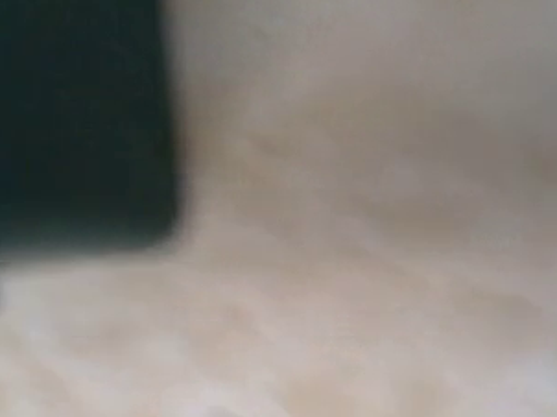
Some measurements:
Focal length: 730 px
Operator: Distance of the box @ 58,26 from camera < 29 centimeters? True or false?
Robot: true
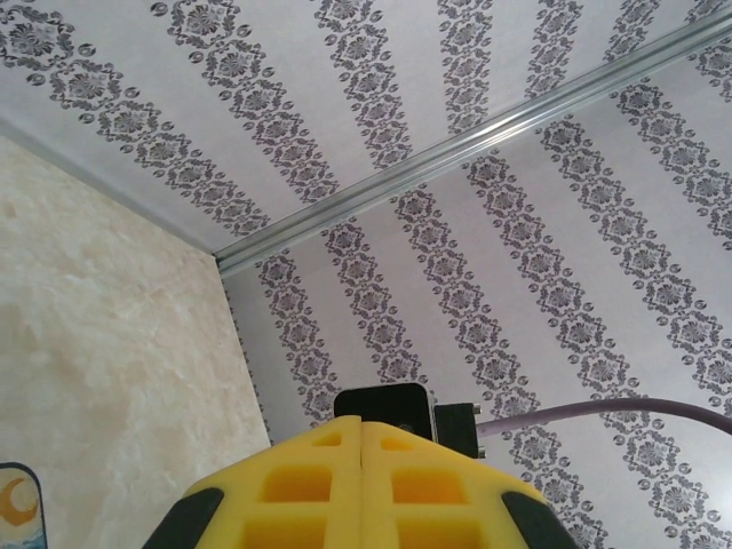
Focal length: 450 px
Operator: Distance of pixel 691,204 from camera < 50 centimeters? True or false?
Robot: false
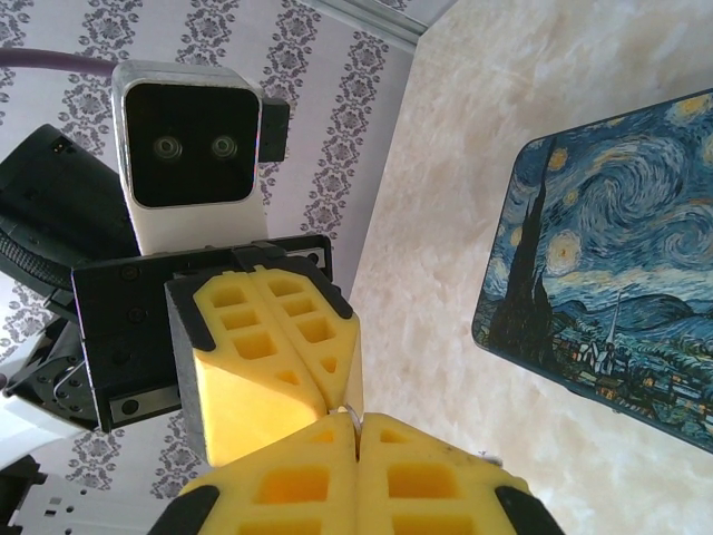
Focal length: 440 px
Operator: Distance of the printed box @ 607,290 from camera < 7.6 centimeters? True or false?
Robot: false
